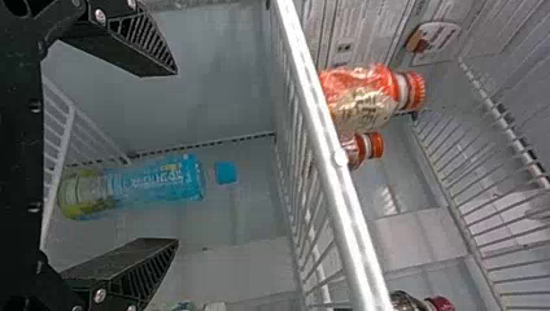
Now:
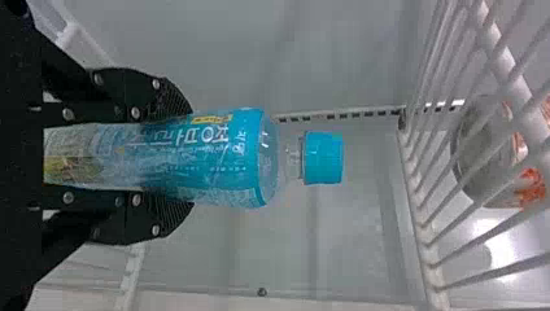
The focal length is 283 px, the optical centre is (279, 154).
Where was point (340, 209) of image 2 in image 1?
[246, 194]
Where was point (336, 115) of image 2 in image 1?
[237, 139]
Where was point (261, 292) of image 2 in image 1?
[204, 249]
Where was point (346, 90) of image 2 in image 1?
[240, 125]
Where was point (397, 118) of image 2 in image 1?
[272, 137]
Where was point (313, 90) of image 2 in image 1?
[221, 127]
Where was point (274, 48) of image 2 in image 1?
[195, 109]
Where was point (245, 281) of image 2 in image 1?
[194, 245]
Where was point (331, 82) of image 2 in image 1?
[231, 122]
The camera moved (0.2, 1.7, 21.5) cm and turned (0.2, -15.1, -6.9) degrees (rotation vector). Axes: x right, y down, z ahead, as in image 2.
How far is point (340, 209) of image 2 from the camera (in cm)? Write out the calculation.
Same point in image 1: (246, 194)
Lens distortion: small
Without the rotation = (246, 194) rotated by (-0.2, 15.1, 6.9) degrees = (316, 195)
Disparity in x = 316 - 340 = -24 px
Pixels from centre = 316 - 279 = 37 px
Depth = (focal length × move right - pixels from centre × move ahead) / disparity = (283 × 0.2 - 37 × 21.5) / (-24) = (56.6 - 795.5) / (-24) = -738.9 / (-24) = 30.8 cm
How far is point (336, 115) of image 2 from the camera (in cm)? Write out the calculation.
Same point in image 1: (237, 139)
Lens distortion: small
Without the rotation = (237, 139) rotated by (-0.2, 15.1, 6.9) degrees = (314, 140)
Disparity in y = 140 - 115 = 25 px
Pixels from centre = 140 - 154 = -14 px
Depth = (focal length × move down - pixels from centre × move ahead) / disparity = (283 × 1.7 - (-14) × 21.5) / 25 = (481.1 - (-301)) / 25 = 782.1 / 25 = 31.3 cm
